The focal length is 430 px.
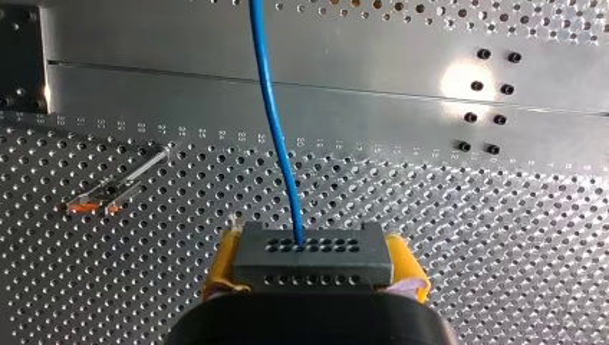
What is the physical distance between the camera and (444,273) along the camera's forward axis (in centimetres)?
48.9

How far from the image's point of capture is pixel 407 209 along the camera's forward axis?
1.532 feet

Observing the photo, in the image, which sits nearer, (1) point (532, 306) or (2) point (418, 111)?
(2) point (418, 111)

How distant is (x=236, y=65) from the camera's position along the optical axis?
418mm

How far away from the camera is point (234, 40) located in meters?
0.41

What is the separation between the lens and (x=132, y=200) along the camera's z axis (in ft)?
1.51

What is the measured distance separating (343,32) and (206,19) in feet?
0.42

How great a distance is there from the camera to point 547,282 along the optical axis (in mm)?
493

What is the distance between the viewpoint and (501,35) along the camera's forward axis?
0.41m

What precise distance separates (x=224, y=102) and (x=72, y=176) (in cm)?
17.8

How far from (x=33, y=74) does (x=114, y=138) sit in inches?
3.61

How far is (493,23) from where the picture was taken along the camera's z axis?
1.339 feet

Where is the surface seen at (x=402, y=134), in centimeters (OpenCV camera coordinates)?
(9.8, -5.1, 43.9)

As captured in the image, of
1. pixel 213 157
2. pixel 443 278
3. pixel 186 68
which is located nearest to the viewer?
pixel 186 68

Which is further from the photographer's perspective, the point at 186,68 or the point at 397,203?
the point at 397,203

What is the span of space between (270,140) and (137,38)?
0.16 meters

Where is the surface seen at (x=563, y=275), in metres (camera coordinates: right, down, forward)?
(0.290, 0.102, 0.490)
